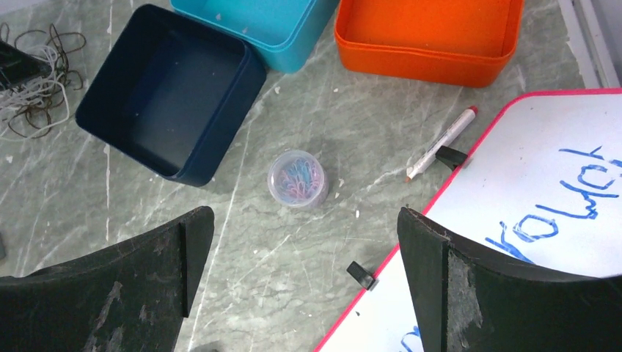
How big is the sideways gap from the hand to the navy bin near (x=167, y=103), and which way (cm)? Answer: 20.3 cm to the left
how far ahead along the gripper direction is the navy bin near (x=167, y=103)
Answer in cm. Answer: around 27.8 cm
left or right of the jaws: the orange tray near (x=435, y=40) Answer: right
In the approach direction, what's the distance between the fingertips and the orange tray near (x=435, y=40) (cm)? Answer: around 28.3 cm
